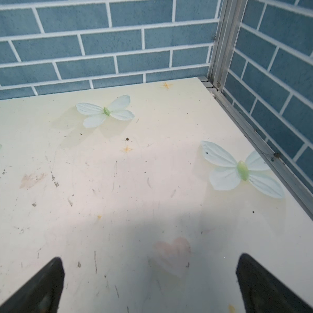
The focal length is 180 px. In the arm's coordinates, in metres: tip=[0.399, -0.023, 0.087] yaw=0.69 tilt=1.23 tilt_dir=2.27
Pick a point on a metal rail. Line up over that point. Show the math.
Metal rail: at (299, 186)
Where the gripper would land: (149, 293)
Offset right in the picture ≈ 0.200 m
Offset up in the picture ≈ 0.110 m
Picture right, in the arm's axes = (cos(yaw), sin(yaw)) = (cos(0.69), sin(0.69)) = (0.771, 0.637)
Picture up, in the arm's axes = (-sin(yaw), cos(yaw)) = (-0.637, 0.771)
Move = offset right · picture right + offset up · picture up = 0.200 · (0.771, 0.637) + 0.110 · (-0.637, 0.771) = (0.084, 0.212) m
Target = tip + move = (0.399, -0.023) + (0.084, 0.212) = (0.483, 0.189) m
Length of the move = √(0.084² + 0.212²) = 0.228 m
Lined up before moving (within 0.02 m)? 0.228 ≥ 0.02, so no
